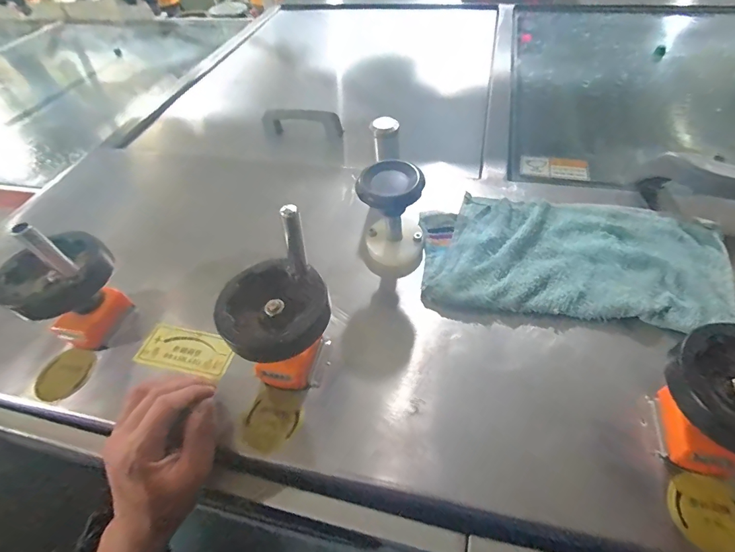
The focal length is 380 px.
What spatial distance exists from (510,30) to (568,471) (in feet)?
3.235

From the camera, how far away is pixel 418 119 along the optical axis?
0.933m

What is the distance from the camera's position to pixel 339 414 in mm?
381

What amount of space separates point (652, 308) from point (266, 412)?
0.407 metres

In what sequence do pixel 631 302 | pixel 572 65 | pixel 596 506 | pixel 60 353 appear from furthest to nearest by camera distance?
pixel 572 65
pixel 60 353
pixel 631 302
pixel 596 506

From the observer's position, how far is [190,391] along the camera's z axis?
1.149ft

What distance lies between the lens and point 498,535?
1.031 ft

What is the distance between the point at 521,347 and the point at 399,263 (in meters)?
0.171

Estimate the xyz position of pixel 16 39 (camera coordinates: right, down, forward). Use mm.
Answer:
(-1153, -778, 1296)

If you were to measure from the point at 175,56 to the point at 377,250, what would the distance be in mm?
1311

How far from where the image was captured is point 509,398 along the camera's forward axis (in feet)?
1.277

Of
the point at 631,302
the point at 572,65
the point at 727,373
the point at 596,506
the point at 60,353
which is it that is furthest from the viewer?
the point at 572,65

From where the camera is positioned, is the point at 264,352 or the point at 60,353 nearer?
the point at 264,352

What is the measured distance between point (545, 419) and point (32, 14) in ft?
7.130

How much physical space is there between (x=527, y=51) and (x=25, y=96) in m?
1.480

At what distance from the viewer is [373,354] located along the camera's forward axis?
0.411 meters

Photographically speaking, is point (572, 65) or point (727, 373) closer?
point (727, 373)

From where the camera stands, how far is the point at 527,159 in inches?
22.76

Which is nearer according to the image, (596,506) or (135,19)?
(596,506)

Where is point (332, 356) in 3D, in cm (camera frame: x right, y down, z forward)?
(-3.6, 8.5, 40.4)

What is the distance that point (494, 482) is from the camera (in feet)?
1.212

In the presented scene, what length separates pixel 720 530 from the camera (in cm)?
28.1

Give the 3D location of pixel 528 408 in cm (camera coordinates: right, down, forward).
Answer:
(16.7, 13.6, 38.2)
